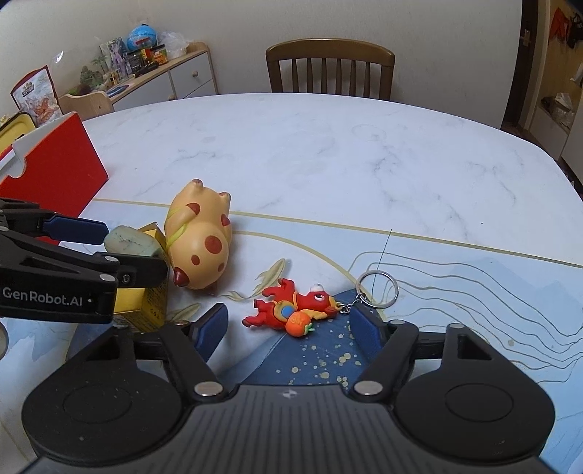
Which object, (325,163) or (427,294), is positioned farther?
(325,163)

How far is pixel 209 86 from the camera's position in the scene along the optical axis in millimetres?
989

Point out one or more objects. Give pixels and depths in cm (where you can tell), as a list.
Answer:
- red box [55,167]
- metal ring [378,285]
- red dragon keychain [292,309]: 15.6 cm

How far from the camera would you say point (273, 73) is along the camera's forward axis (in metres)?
0.84

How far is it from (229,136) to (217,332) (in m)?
0.28

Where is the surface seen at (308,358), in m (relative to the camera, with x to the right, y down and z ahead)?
(0.011, 0.067, 0.149)

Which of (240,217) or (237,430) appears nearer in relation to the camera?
(237,430)

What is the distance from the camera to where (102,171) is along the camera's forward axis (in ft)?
0.95

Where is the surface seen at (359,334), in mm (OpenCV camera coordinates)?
(33, 43, 121)

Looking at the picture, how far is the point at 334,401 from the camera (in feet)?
0.17

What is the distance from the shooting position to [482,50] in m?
0.63

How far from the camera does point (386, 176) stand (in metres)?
0.25

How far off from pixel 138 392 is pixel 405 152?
1.034 ft

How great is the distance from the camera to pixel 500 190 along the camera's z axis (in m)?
0.23

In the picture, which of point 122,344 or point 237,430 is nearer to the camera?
point 237,430

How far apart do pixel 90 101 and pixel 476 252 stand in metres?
0.88

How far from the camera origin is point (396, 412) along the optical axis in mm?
47

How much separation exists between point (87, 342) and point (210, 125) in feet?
1.07
